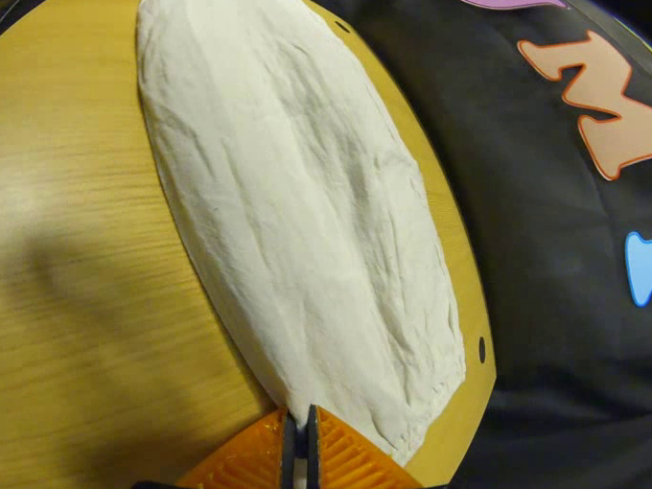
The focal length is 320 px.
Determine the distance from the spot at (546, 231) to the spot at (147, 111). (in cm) 62.0
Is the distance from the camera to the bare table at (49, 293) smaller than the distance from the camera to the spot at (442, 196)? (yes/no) Yes.
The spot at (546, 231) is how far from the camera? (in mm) 475
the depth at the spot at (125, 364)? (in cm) 9.0
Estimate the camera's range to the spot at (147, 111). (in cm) 12.4
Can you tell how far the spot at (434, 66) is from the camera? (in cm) 50.1
